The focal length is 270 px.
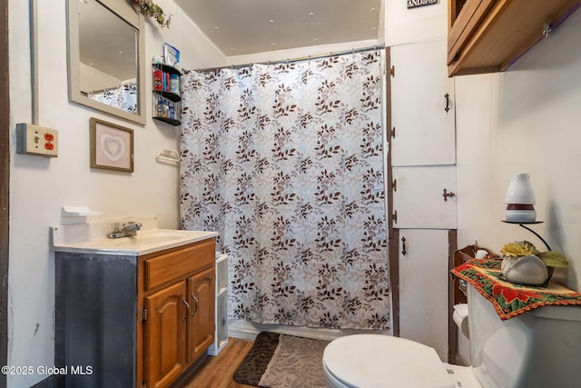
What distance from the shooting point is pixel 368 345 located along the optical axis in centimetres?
100

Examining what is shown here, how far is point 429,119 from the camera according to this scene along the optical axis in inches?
63.1

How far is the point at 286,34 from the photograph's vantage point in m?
2.47

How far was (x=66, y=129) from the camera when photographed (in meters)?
1.32

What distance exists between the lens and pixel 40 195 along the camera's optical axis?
121 cm

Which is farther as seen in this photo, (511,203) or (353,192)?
(353,192)

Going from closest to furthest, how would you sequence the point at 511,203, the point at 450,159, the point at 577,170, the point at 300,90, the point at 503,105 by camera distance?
1. the point at 577,170
2. the point at 511,203
3. the point at 503,105
4. the point at 450,159
5. the point at 300,90

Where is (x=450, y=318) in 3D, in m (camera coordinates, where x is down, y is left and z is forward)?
(0.73, -0.95, 1.58)

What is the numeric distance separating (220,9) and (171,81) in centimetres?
78

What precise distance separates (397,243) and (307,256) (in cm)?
60

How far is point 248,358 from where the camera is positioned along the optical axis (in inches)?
69.2

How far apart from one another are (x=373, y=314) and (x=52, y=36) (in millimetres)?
2338

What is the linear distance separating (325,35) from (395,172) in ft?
5.31

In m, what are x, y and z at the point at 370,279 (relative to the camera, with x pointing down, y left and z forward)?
(0.57, -0.53, 1.77)

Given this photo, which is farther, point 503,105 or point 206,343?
point 206,343

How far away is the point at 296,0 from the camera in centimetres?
204

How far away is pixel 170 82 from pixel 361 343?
197 cm

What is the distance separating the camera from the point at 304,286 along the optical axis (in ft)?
6.17

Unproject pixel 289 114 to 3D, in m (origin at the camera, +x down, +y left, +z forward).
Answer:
(-0.56, 0.01, 1.88)

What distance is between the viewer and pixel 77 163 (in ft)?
4.50

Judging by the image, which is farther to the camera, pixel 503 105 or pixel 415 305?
pixel 415 305

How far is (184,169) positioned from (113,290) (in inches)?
43.9

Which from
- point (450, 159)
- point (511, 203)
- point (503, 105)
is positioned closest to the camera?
point (511, 203)
